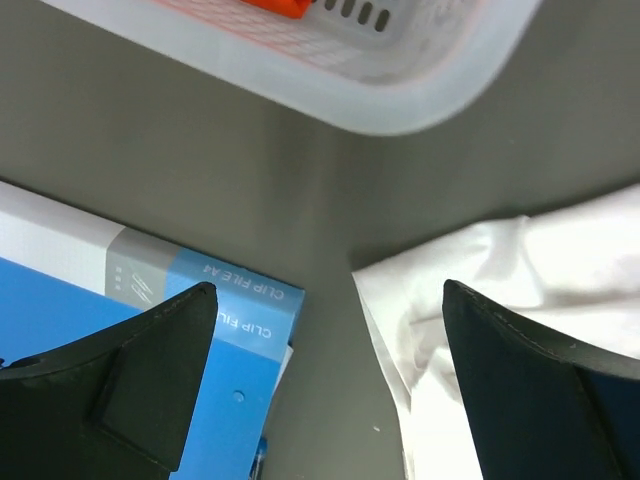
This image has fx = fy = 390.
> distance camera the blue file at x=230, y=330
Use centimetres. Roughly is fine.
25
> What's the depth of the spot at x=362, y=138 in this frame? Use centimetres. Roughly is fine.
22
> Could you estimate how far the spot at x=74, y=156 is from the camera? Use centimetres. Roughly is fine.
25
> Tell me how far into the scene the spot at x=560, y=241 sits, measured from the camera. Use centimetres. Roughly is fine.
21
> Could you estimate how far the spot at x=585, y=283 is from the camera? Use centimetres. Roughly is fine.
21
